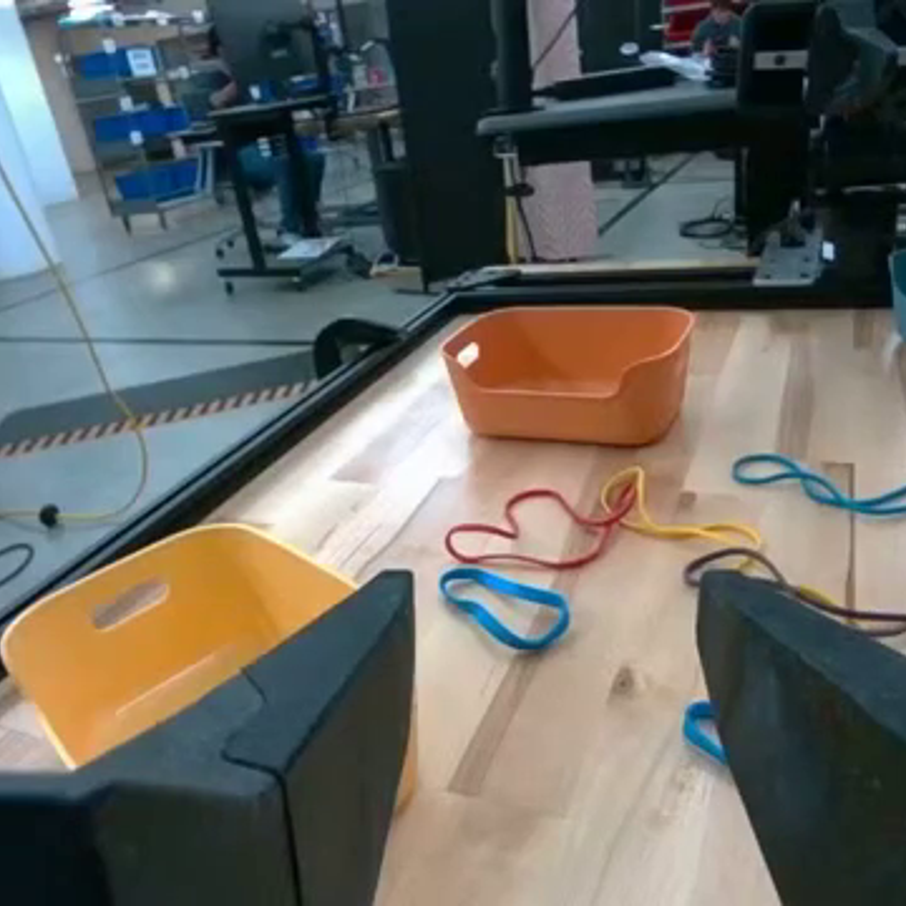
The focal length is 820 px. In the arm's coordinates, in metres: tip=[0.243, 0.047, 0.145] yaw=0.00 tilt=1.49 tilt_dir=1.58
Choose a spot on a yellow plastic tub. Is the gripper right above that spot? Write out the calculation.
Yellow plastic tub: at (139, 637)
Where the gripper would land: below the picture
Error right in the picture: about -0.173 m
Error up in the picture: about 0.188 m
Picture right, in the arm's axes = (cos(yaw), sin(yaw)) = (cos(0.00), sin(0.00)) = (1.000, 0.000)
Picture up, in the arm's axes = (-sin(yaw), cos(yaw)) = (0.000, 1.000)
Move = error right * picture right + error up * picture up = -0.173 * (1.000, 0.000) + 0.188 * (0.000, 1.000) = (-0.173, 0.188) m
Target = tip + move = (0.243, 0.047) + (-0.173, 0.188) = (0.070, 0.235) m
Length of the move = sqrt((-0.173)^2 + 0.188^2) = 0.255 m
Lined up (within 0.02 m)? 0.255 >= 0.02, so no
